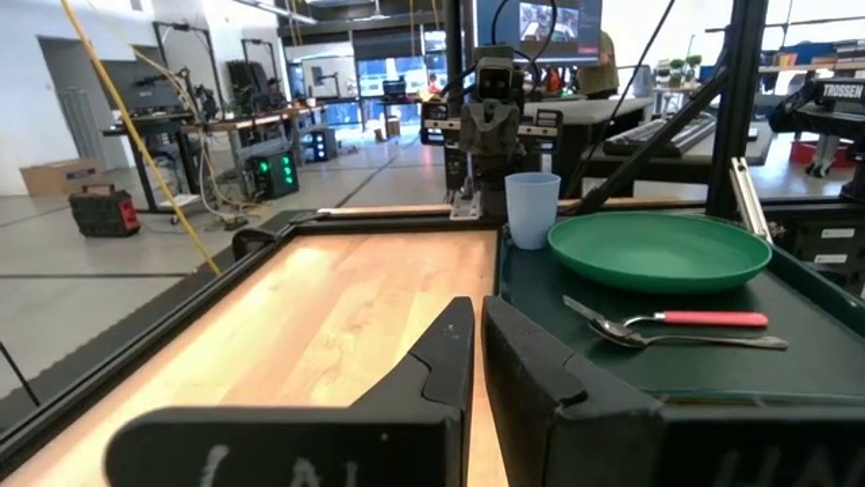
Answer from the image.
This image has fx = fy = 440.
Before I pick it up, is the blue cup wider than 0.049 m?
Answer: Yes.
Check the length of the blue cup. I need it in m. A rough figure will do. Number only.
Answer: 0.12
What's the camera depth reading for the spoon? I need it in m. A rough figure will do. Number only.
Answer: 0.42
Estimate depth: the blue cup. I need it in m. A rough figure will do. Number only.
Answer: 0.62
